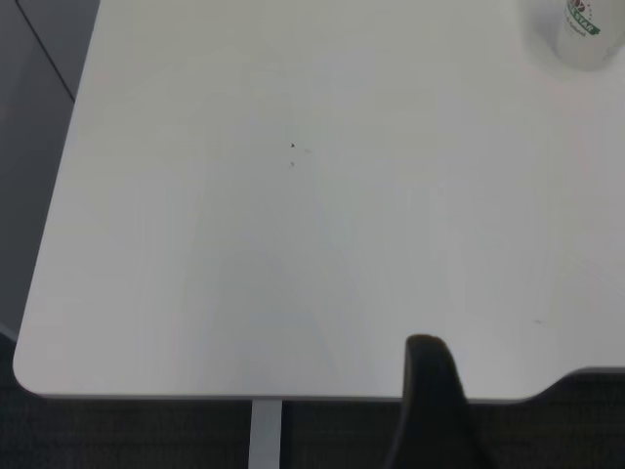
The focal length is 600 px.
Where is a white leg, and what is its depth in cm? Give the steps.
Position in the image: (266, 430)
Endpoints: (250, 434), (280, 435)
Span in the image = sqrt((280 - 250)^2 + (435 - 434)^2) = 30 px
Actual span: about 6.3 cm
Depth = focal length * actual span / span in the image = 600 * 6.3 / 30 = 126.0 cm
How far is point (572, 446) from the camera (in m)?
1.224
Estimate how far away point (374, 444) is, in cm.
123.5
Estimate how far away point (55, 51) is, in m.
1.003
